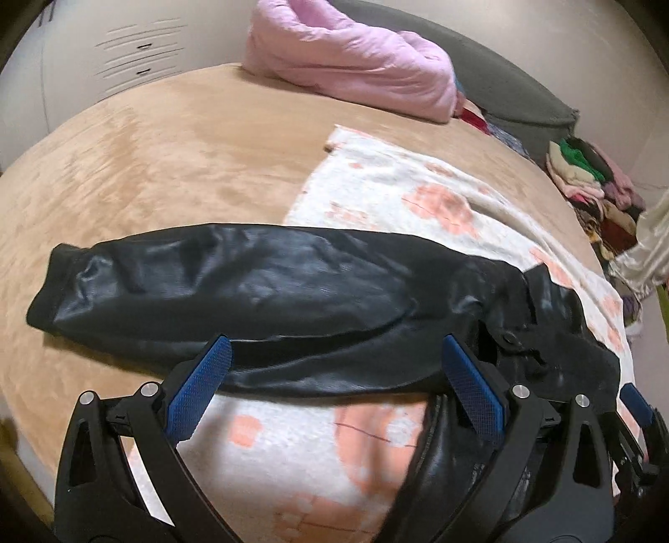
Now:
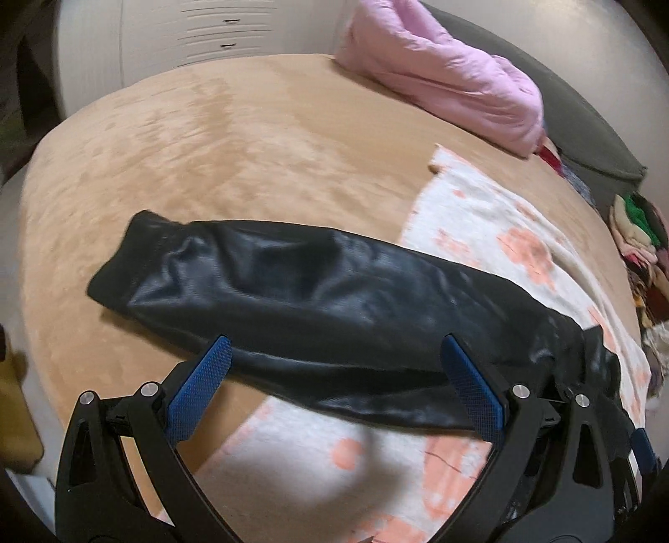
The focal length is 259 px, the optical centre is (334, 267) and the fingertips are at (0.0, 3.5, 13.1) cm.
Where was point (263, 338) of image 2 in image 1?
[157, 329]
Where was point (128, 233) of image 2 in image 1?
[50, 265]
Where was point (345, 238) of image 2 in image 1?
[223, 229]
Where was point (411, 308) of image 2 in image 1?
[293, 281]
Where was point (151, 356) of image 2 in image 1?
[79, 365]
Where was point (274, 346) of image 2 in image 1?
[166, 334]
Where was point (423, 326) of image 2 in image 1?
[308, 295]
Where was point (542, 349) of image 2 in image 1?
[465, 297]
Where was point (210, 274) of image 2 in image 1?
[110, 284]
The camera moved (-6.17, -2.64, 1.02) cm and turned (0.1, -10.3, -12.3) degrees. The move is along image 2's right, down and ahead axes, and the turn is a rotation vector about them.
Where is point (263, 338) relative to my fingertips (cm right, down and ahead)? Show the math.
Match in image 1: (157, 329)
Lens distortion: too large to triangulate
Depth ≈ 15.4 cm
Right of the camera ≈ -4.4 cm
Down from the camera ≈ 4.4 cm
Offset = (right, down, depth) − fingertips = (-4.4, 4.4, 15.4) − (0.0, 3.5, 13.1) = (-4.4, 0.9, 2.3) cm
Would the fingertips close on that exact spot? no
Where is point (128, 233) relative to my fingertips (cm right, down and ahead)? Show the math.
Match in image 1: (50, 265)
Lens distortion: too large to triangulate
Depth ≈ 15.5 cm
Right of the camera ≈ -16.2 cm
Down from the camera ≈ -2.7 cm
Offset = (right, down, depth) − fingertips = (-16.2, -2.7, 15.5) − (0.0, 3.5, 13.1) = (-16.2, -6.2, 2.4) cm
Would the fingertips close on that exact spot? no
